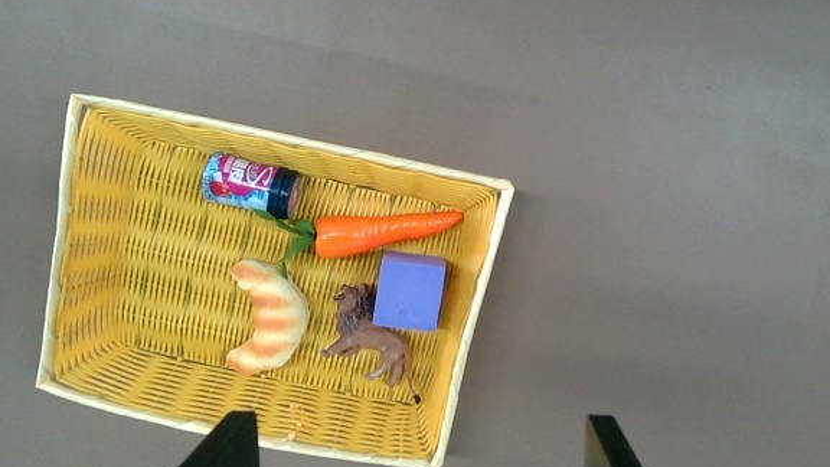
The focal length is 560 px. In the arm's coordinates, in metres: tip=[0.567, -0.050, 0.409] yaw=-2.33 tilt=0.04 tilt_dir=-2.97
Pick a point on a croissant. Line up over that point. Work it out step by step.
Croissant: pixel (280, 304)
Spot straight below the gripper: (436, 230)
Error right in the image ≈ -0.150 m
Error up in the image ≈ -0.066 m
Image right, in the arm's axes = (cos(yaw), sin(yaw)) = (cos(-2.33), sin(-2.33)) = (-0.688, -0.725)
Image up, in the arm's axes = (-sin(yaw), cos(yaw)) = (0.725, -0.688)
Move = error right × image right + error up × image up = -0.150 × (-0.688, -0.725) + (-0.066) × (0.725, -0.688) = (0.055, 0.154) m
Target = tip + move = (0.567, -0.050) + (0.055, 0.154) = (0.622, 0.104) m
Distance to move = √(0.055² + 0.154²) = 0.164 m
Lined up before the move (within 0.02 m)? 0.164 ≥ 0.02, so no
